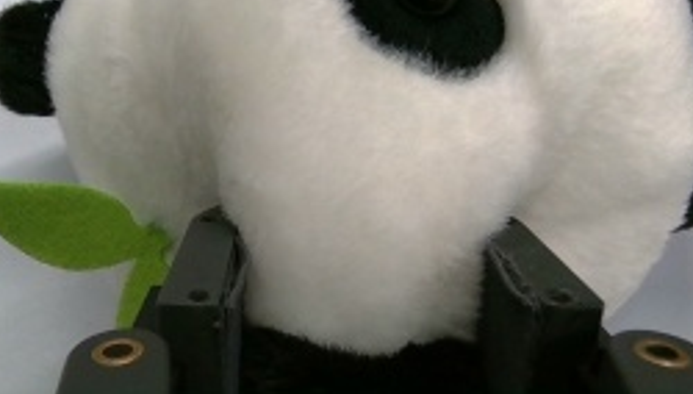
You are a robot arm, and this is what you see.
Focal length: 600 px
Let me know whether the spot at pixel x=112, y=223 is farther from the camera than 6 cm.
[A] Yes
[B] No
A
Would the green felt leaf at pixel x=56, y=223 be more than 8 cm from the camera in this shot?
[A] No
[B] Yes
B
In this photo, does the spot at pixel x=248, y=240 lie less than 20 cm from the point the shot was taken from?
[A] No
[B] Yes
B
Need depth of the spot at pixel x=533, y=220 from the camera.
[A] 3 cm
[B] 10 cm
[C] 6 cm
[D] 18 cm
B
